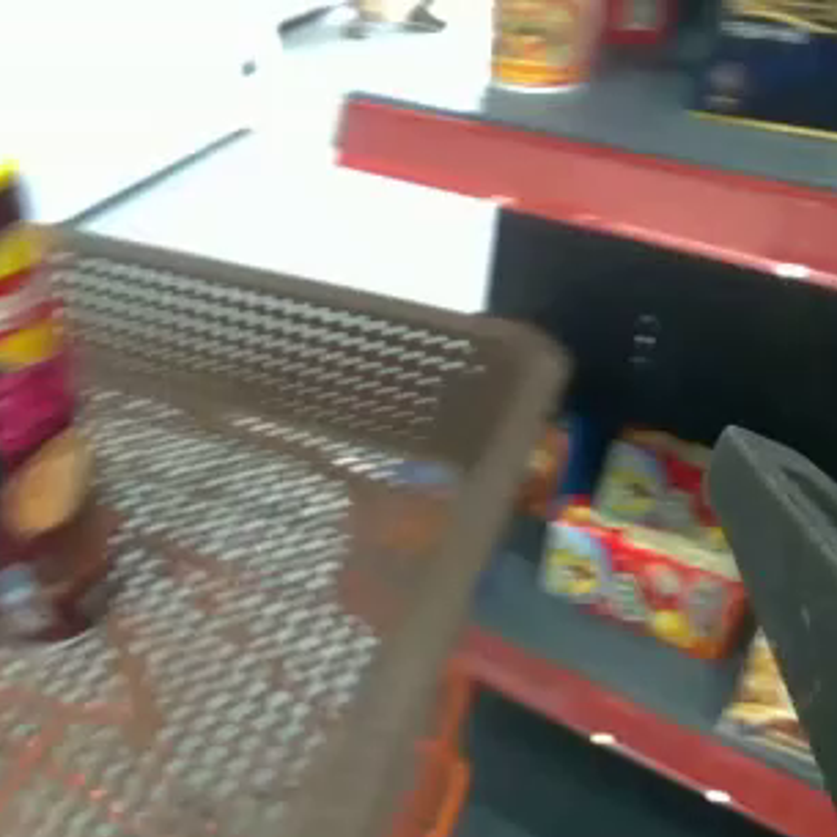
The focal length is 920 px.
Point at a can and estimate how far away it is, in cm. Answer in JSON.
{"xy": [522, 67], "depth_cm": 51.2}
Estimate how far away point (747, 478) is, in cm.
11.4
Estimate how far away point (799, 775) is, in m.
0.640
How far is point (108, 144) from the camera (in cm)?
182.5
